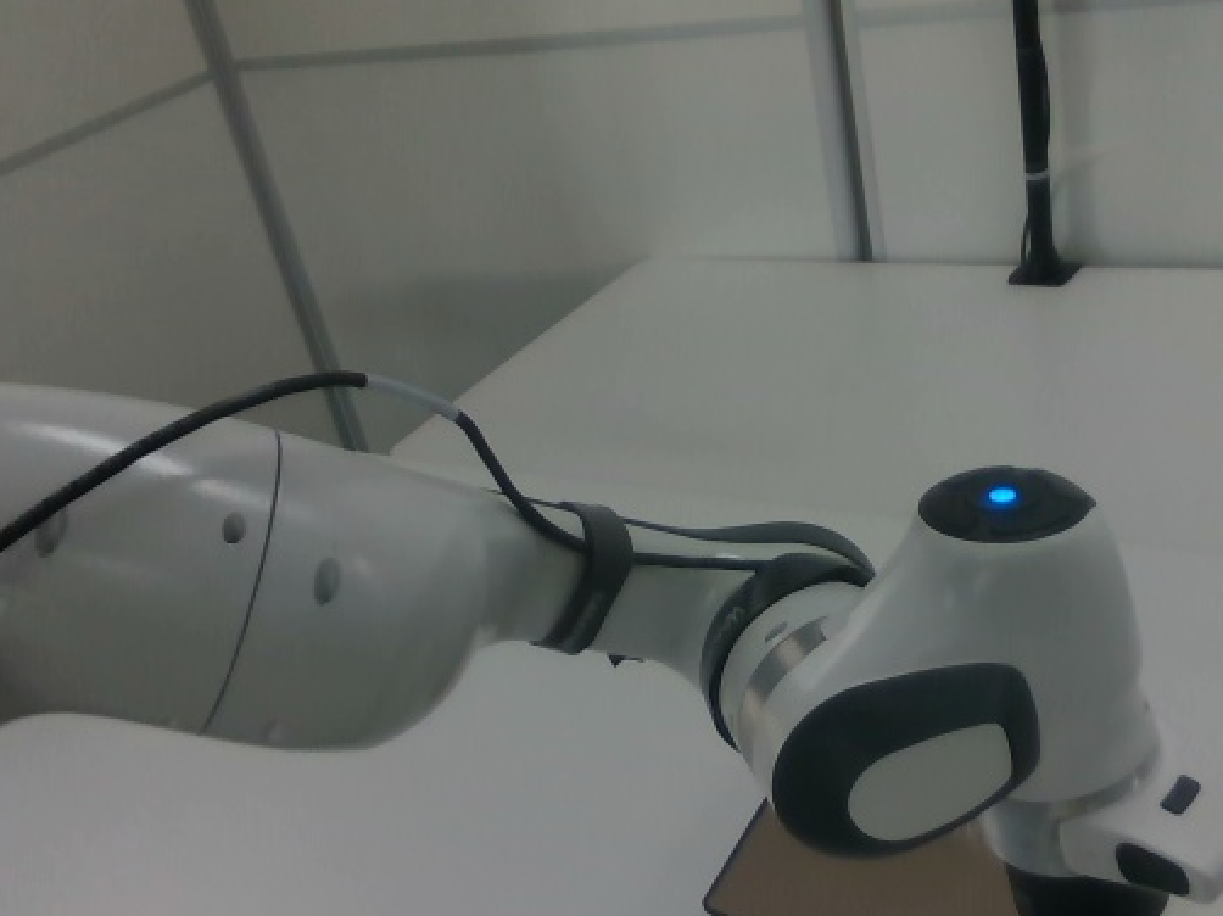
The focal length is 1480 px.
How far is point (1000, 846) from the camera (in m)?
0.673
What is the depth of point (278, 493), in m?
0.488
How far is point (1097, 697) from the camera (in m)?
0.606
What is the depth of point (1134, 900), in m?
0.677
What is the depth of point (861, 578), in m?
0.661
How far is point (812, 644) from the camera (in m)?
0.605
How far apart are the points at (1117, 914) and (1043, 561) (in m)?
0.199
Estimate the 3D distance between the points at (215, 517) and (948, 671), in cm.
28.0
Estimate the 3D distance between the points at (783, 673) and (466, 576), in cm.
14.7
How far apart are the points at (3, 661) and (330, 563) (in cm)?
10.2
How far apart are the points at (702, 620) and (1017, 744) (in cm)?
15.5
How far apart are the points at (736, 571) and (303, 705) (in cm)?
23.3
